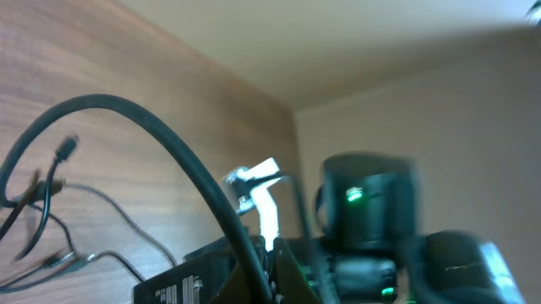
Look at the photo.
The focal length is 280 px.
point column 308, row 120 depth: 1.039 metres
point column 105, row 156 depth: 0.425 metres
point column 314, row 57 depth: 0.729 metres
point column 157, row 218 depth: 0.478 metres
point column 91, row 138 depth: 0.413 metres
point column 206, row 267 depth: 0.186 metres
